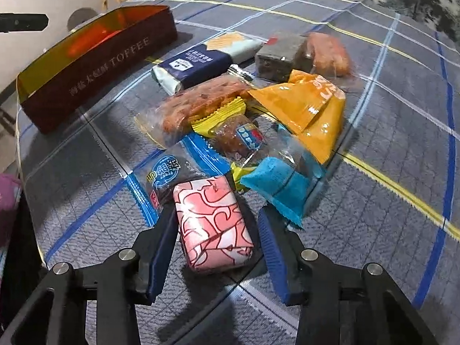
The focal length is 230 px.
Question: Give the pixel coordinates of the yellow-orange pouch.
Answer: (309, 112)

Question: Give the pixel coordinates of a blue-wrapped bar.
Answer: (279, 182)

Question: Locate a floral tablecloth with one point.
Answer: No floral tablecloth in this image.

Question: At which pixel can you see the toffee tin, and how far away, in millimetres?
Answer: (97, 71), 235 millimetres

